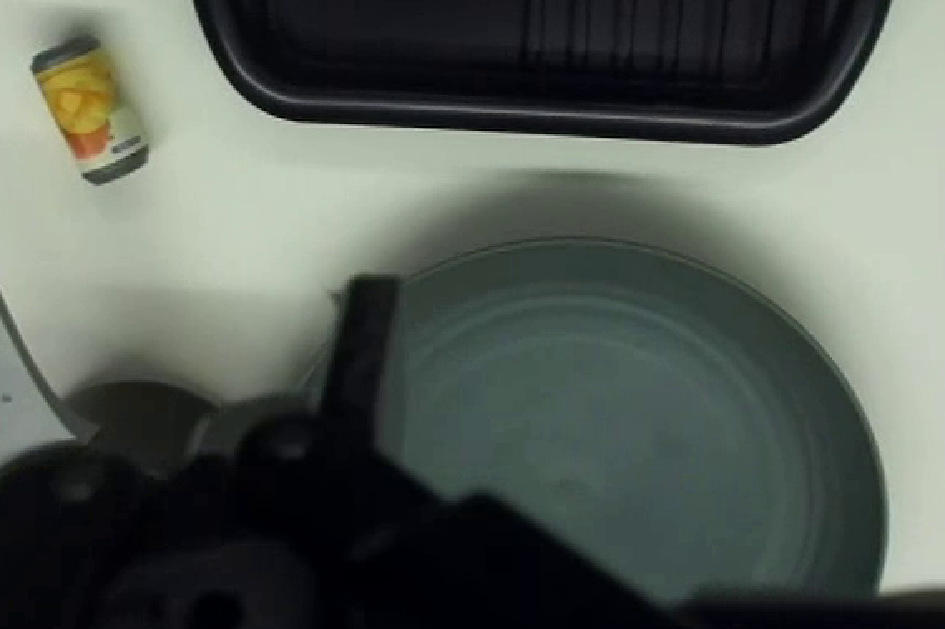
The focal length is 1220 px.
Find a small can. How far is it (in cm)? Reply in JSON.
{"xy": [93, 112], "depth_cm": 45.9}
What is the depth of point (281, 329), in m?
0.51
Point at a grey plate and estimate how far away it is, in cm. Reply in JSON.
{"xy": [595, 410], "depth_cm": 50.7}
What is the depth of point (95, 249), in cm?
50.2
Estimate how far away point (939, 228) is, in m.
0.48
